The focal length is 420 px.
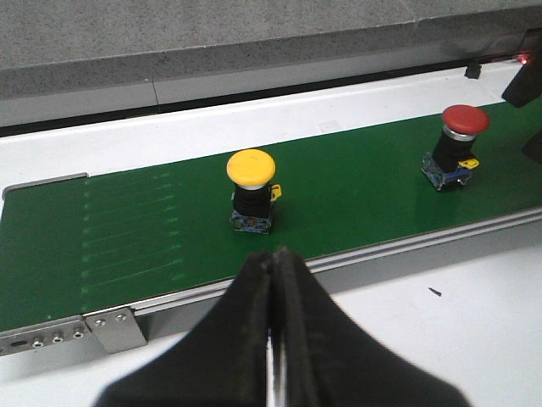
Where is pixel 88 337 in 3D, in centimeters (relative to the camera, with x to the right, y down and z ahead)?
(-16.4, 13.5, 37.7)

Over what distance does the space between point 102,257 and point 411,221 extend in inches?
10.63

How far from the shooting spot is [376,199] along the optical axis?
15.54 inches

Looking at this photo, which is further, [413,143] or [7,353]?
[413,143]

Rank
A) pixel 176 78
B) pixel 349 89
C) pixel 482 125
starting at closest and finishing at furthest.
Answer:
1. pixel 482 125
2. pixel 176 78
3. pixel 349 89

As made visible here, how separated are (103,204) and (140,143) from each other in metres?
0.18

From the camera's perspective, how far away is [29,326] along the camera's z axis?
308mm

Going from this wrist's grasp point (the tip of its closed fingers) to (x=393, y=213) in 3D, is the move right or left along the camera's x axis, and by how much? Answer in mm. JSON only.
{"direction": "right", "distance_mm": 112}

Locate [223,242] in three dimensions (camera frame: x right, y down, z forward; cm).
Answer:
(-4.1, 4.9, 36.1)

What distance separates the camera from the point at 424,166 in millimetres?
411

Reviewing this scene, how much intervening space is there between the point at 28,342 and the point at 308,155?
0.29 metres

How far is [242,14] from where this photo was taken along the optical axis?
1.910ft

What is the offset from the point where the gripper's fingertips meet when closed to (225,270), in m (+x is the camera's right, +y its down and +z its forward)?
(-0.037, 0.036, 0.226)

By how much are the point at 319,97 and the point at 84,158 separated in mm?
333

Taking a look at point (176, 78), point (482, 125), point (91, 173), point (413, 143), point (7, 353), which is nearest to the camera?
point (7, 353)

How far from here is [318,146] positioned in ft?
1.46

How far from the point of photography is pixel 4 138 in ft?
1.81

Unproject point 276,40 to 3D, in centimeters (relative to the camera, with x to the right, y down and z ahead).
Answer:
(0.6, -18.9, 54.4)

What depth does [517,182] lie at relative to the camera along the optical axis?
410 mm

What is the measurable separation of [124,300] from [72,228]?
9.2 centimetres

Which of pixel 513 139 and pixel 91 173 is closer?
pixel 513 139

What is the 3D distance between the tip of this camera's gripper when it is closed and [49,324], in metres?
0.26

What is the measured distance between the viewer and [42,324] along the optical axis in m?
0.31

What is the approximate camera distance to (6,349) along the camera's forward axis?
0.31 m

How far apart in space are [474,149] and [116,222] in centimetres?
36.5

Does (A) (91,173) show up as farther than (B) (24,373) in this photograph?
Yes

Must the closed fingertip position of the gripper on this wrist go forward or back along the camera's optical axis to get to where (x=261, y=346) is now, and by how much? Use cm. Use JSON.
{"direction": "back", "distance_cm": 4.9}
